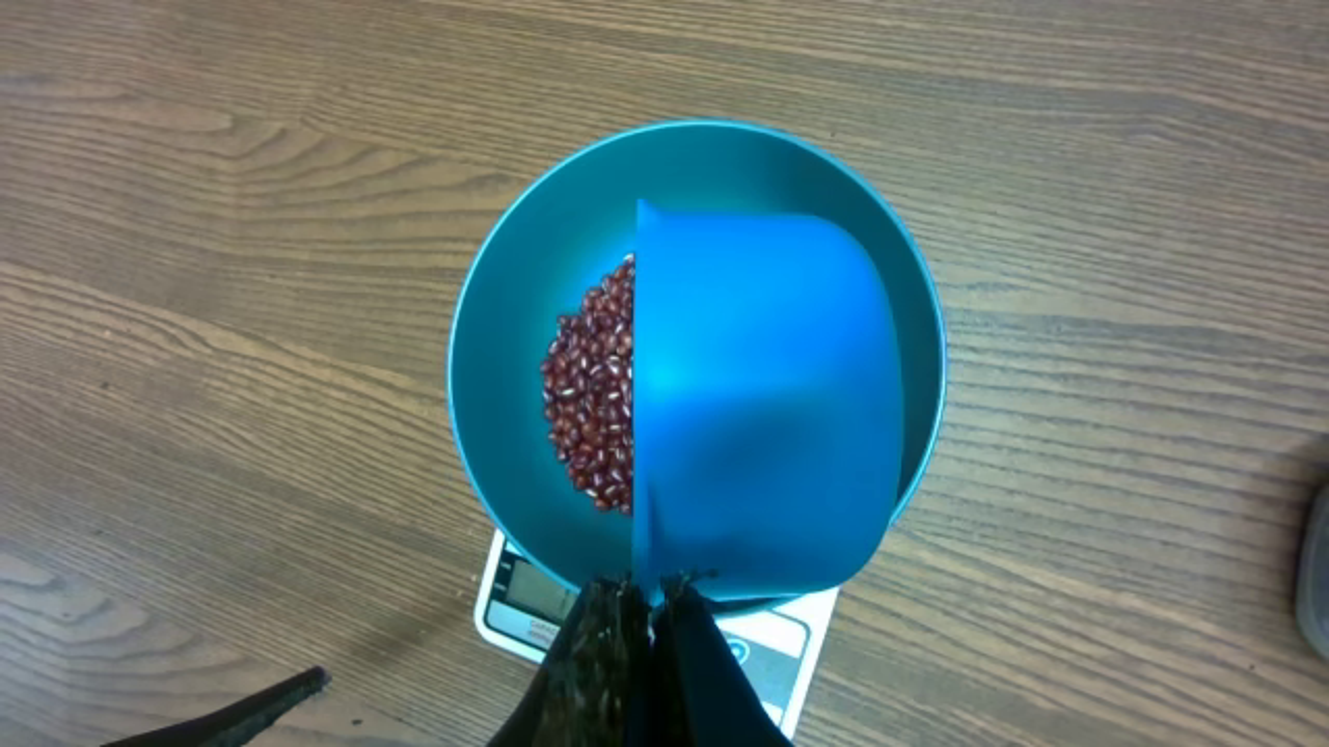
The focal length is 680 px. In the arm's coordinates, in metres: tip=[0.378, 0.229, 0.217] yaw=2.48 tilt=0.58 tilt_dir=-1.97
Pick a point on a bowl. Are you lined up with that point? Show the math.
Bowl: at (698, 167)
Spot straight below the gripper: (741, 508)
Offset right in the picture ≈ -0.010 m
Offset up in the picture ≈ 0.130 m
Picture right, in the arm's axes = (cos(yaw), sin(yaw)) = (cos(2.48), sin(2.48)) = (-0.789, 0.614)
Picture up, in the arm's axes = (-sin(yaw), cos(yaw)) = (-0.614, -0.789)
Move = offset right × picture right + offset up × picture up = -0.010 × (-0.789, 0.614) + 0.130 × (-0.614, -0.789) = (-0.072, -0.109) m
Goal = tip + move = (0.378, 0.229) + (-0.072, -0.109) = (0.306, 0.120) m
Length of the move = √((-0.072)² + (-0.109)²) = 0.131 m
Lined up (within 0.02 m)? 0.131 ≥ 0.02, so no
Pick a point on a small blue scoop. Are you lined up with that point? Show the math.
Small blue scoop: at (769, 422)
Spot straight below the gripper: (741, 508)
Offset right in the picture ≈ 0.016 m
Offset up in the picture ≈ 0.027 m
Picture right, in the arm's axes = (cos(yaw), sin(yaw)) = (cos(2.48), sin(2.48)) = (-0.789, 0.614)
Picture up, in the arm's axes = (-sin(yaw), cos(yaw)) = (-0.614, -0.789)
Move = offset right × picture right + offset up × picture up = 0.016 × (-0.789, 0.614) + 0.027 × (-0.614, -0.789) = (-0.029, -0.011) m
Goal = tip + move = (0.378, 0.229) + (-0.029, -0.011) = (0.349, 0.218) m
Length of the move = √((-0.029)² + (-0.011)²) = 0.031 m
Lined up (within 0.02 m)? 0.031 ≥ 0.02, so no
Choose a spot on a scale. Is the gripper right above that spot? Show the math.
Scale: at (524, 604)
Spot straight below the gripper: (741, 508)
Offset right in the picture ≈ -0.099 m
Offset up in the picture ≈ -0.045 m
Picture right, in the arm's axes = (cos(yaw), sin(yaw)) = (cos(2.48), sin(2.48)) = (-0.789, 0.614)
Picture up, in the arm's axes = (-sin(yaw), cos(yaw)) = (-0.614, -0.789)
Move = offset right × picture right + offset up × picture up = -0.099 × (-0.789, 0.614) + (-0.045) × (-0.614, -0.789) = (0.106, -0.025) m
Goal = tip + move = (0.378, 0.229) + (0.106, -0.025) = (0.484, 0.204) m
Length of the move = √(0.106² + (-0.025)²) = 0.109 m
Lined up (within 0.02 m)? 0.109 ≥ 0.02, so no
